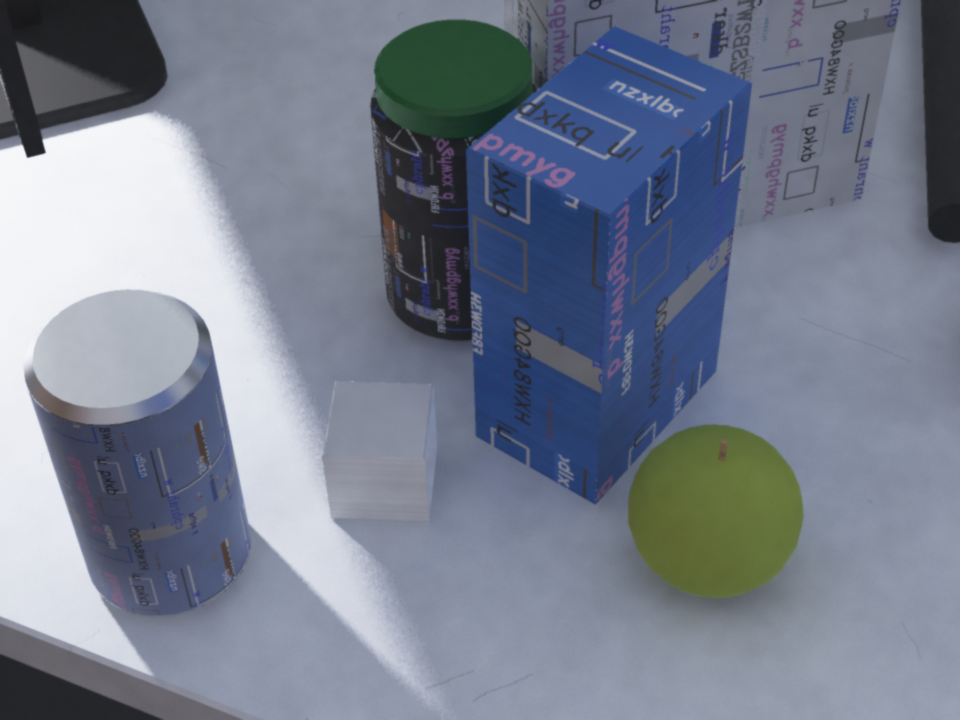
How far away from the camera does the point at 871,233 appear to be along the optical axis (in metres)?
0.782

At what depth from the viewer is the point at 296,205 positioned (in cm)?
80.4

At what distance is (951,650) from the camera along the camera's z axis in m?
0.619

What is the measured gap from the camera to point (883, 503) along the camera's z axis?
0.668 meters

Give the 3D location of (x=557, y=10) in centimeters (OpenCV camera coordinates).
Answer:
(3.2, -14.3, 66.2)

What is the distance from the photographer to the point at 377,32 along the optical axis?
35.59 inches

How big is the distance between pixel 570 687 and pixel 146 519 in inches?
6.70

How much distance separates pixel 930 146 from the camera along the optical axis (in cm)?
79.6

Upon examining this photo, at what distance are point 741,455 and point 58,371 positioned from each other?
0.823 feet

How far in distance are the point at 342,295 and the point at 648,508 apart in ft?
0.706

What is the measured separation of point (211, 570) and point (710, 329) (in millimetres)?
232

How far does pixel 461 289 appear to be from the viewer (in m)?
0.706

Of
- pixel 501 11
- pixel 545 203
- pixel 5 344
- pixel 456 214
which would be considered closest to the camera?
pixel 545 203

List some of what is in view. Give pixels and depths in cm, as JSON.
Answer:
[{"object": "can", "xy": [141, 449], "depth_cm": 56.1}, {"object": "box", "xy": [602, 256], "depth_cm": 57.0}]

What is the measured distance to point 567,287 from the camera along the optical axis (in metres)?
0.593

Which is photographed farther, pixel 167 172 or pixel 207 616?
pixel 167 172

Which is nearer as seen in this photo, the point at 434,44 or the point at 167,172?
the point at 434,44

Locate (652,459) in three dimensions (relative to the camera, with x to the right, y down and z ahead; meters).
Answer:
(0.066, 0.038, 0.620)
